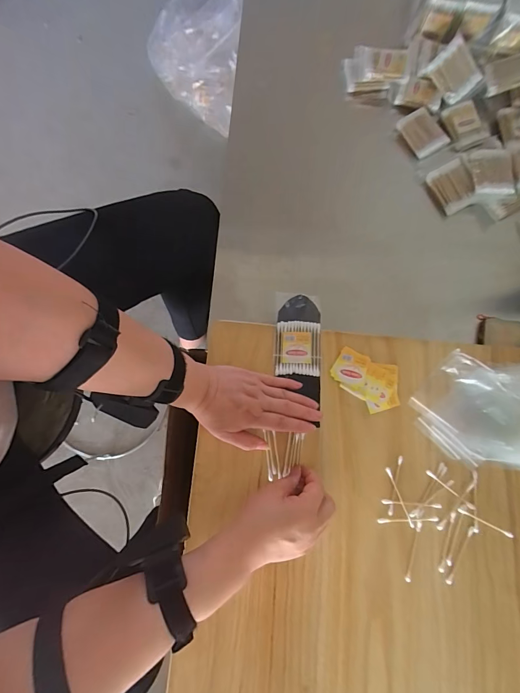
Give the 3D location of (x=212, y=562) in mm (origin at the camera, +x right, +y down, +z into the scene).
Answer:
(-46, 213, 324)

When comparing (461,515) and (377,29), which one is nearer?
(461,515)

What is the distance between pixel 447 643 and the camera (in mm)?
393

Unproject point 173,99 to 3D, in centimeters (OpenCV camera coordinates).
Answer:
(-28.7, -82.3, 109.7)

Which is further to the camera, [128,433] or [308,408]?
[128,433]

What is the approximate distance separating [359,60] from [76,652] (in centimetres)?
86.6

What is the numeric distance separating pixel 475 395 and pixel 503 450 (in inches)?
2.85

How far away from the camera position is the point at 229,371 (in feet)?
1.418

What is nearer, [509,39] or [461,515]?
[461,515]

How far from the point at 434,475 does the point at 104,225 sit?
59.5cm

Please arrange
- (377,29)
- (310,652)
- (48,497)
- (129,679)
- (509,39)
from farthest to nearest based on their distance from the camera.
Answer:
(377,29)
(509,39)
(48,497)
(310,652)
(129,679)

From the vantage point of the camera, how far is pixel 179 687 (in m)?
0.377

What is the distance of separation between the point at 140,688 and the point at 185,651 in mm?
114

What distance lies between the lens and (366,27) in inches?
29.26

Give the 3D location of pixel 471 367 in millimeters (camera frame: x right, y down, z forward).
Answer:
(275, 27, 430)

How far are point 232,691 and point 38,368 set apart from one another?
16.90 inches

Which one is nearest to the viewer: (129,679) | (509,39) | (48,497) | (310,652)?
(129,679)

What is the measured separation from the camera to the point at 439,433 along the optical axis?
42.9cm

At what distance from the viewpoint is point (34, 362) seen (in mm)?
227

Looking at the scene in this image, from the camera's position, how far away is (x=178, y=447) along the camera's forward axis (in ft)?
1.763

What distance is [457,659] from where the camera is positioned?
389 millimetres

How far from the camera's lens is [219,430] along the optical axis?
15.73 inches

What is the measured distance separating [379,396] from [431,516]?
159 mm
